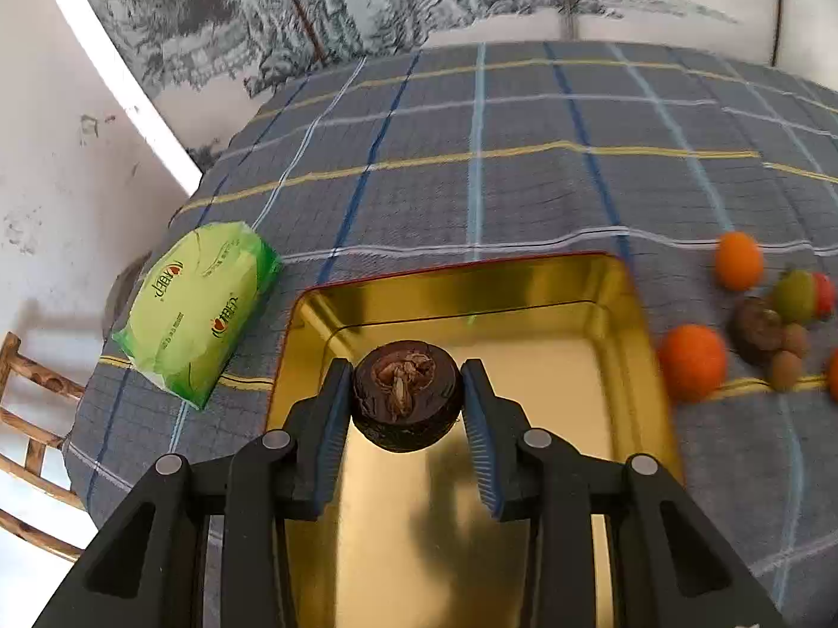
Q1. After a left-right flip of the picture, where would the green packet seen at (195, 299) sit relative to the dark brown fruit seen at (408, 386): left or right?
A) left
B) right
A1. B)

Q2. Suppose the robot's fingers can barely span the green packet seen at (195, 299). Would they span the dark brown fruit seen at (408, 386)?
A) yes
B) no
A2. A)

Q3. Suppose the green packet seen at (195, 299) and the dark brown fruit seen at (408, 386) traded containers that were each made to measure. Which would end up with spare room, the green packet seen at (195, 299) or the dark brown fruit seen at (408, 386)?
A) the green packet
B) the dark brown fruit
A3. B)

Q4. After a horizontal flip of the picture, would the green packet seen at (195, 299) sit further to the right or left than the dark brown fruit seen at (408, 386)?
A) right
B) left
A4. A)

